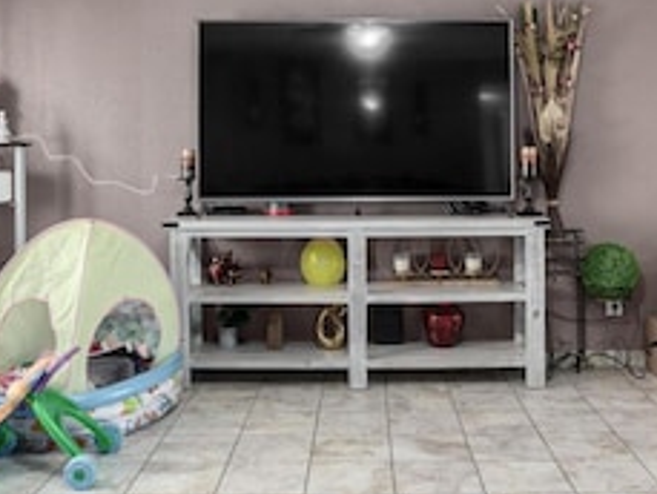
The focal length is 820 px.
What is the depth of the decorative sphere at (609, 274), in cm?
407.0
